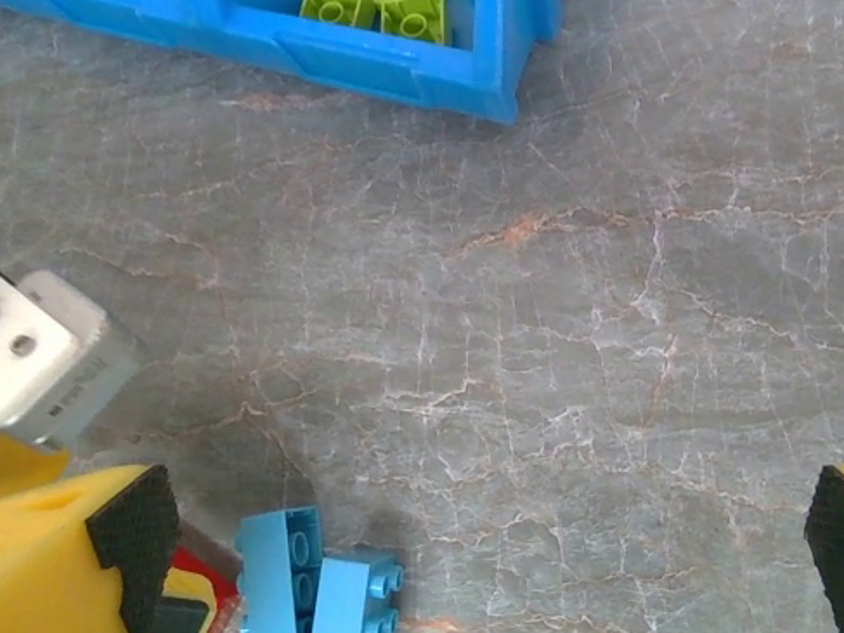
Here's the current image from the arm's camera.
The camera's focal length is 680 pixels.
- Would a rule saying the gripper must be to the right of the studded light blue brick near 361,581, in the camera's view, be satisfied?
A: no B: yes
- B: yes
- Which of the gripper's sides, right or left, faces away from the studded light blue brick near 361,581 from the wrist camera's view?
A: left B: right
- B: right
